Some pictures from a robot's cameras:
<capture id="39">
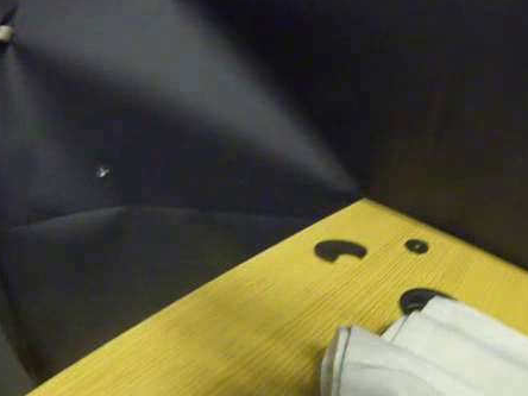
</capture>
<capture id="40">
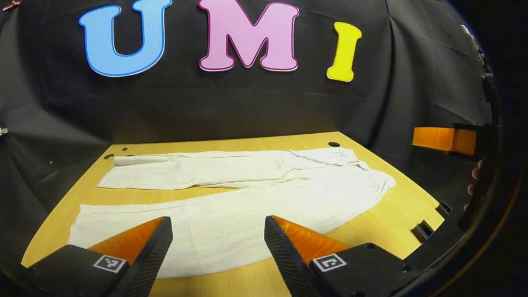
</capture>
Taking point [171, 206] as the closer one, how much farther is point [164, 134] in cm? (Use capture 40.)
about 24.4 centimetres
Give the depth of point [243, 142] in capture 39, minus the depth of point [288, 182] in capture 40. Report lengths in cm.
-13.6 centimetres
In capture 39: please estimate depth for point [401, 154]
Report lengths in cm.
about 33.0 centimetres
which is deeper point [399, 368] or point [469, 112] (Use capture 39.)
point [469, 112]
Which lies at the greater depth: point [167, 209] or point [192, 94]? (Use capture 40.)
point [192, 94]
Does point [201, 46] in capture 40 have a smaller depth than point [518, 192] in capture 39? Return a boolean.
false
